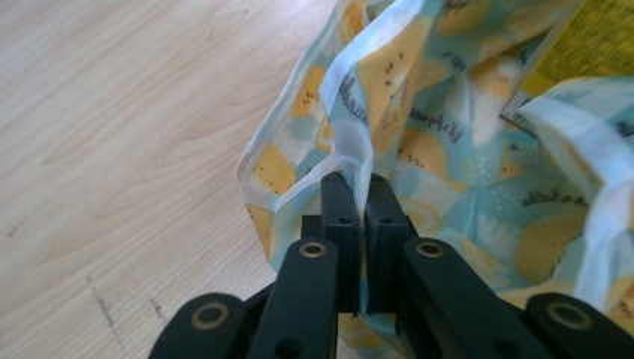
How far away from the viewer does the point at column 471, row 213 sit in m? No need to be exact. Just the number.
0.14
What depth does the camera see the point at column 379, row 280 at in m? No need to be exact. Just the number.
0.08
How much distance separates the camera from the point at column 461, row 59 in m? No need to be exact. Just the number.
0.16
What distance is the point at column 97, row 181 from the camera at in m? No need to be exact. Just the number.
0.18
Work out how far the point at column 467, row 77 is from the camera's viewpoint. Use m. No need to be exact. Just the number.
0.17
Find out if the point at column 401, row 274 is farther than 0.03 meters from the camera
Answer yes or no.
Yes.
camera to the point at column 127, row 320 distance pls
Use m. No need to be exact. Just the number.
0.15
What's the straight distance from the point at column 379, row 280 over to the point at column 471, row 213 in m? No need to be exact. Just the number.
0.08
